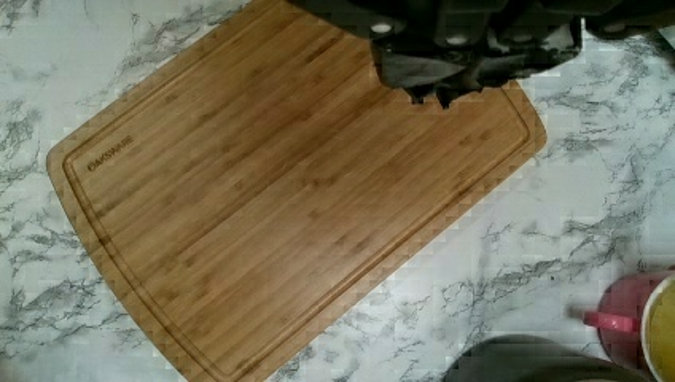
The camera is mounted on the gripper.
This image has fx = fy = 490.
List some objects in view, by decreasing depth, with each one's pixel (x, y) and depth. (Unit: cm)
- wooden cutting board: [250, 190], 46.4 cm
- pink mug: [620, 319], 39.6 cm

